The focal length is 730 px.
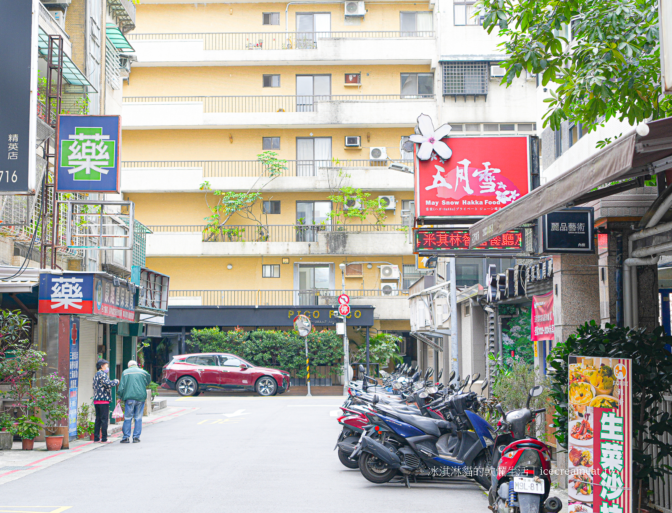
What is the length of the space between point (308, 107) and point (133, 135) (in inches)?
344

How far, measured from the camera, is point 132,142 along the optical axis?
1422 inches

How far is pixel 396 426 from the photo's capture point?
9.55m

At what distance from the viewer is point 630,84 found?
307 inches

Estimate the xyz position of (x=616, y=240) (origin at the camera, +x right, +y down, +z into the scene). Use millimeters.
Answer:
(2963, -164, 7715)

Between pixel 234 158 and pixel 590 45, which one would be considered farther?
pixel 234 158

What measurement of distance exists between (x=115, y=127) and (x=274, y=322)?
64.4ft

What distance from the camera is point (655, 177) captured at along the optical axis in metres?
7.58

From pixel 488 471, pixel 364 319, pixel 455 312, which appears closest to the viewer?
pixel 488 471

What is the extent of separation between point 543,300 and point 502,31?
15.5ft

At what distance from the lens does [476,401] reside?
9742mm

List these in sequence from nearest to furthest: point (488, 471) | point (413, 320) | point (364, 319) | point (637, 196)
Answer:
point (637, 196) < point (488, 471) < point (413, 320) < point (364, 319)

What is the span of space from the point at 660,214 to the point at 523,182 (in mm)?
5873

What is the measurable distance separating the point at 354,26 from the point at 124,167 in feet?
43.8

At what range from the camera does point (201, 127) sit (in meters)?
35.3

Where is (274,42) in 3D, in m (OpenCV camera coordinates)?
(-3.08, -10.63, 36.31)

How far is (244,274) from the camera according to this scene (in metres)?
35.8

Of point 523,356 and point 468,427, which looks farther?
point 523,356

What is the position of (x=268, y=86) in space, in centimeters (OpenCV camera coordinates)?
(-335, -844, 3631)

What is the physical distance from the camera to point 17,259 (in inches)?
549

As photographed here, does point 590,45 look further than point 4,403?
No

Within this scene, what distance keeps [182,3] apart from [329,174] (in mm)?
11689

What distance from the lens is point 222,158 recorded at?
118ft
